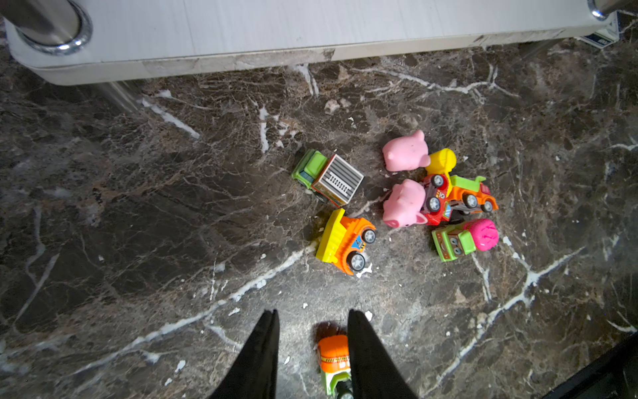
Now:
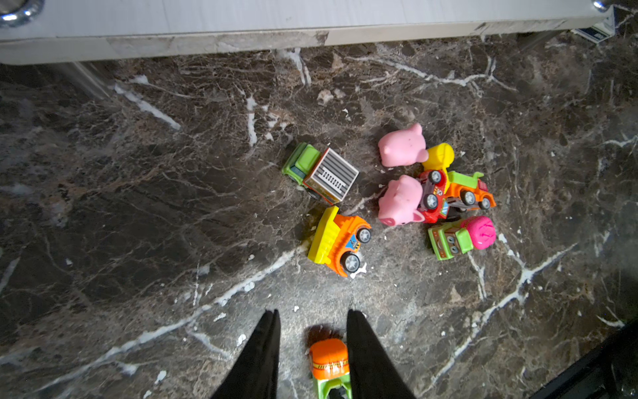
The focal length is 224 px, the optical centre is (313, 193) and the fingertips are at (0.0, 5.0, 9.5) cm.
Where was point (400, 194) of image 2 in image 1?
[403, 197]
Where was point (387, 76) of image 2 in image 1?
[391, 86]
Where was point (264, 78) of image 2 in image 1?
[275, 90]
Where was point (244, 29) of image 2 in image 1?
[259, 49]
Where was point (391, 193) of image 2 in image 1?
[395, 196]
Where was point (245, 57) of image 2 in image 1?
[258, 71]
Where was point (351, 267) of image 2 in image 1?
[356, 266]
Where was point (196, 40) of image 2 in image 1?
[217, 60]
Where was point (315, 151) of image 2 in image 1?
[323, 157]
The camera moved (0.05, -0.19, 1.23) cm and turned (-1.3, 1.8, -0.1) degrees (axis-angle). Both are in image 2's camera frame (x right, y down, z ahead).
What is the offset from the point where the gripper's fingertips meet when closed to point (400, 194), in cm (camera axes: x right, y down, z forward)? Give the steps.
Match in image 1: (403, 197)
Lens distortion: small
With the camera's turn undone = (403, 197) rotated by (1.3, -1.8, 0.1) degrees = (395, 192)
Disparity in x = 395 - 400 = -5 px, too small to triangulate
Depth by eye: about 18.6 cm
Right of the camera = (x - centre x) * depth / focal length = (400 - 313) * 18.6 / 224 = 7.2 cm
Down from the camera = (y - centre y) * depth / focal length = (194 - 193) * 18.6 / 224 = 0.1 cm
Offset = (right, down, depth) - fingertips = (7.2, 0.1, 18.6) - (0.0, 5.0, 9.5) = (7.2, -4.9, 9.1) cm
Between the fingers? no
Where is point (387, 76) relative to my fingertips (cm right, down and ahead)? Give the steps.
Match in image 1: (391, 86)
Lens distortion: small
With the camera's turn undone = (391, 86) rotated by (1.3, -1.8, 0.1) degrees = (384, 81)
Disparity in y = 81 - 76 = 5 px, too small to triangulate
Depth by eye: about 22.7 cm
Right of the camera: about 7.6 cm
Down from the camera: about -11.1 cm
Offset = (right, down, depth) - fingertips = (7.6, -11.1, 22.7) - (0.0, 5.0, 9.5) = (7.6, -16.1, 13.2) cm
Between the fingers? no
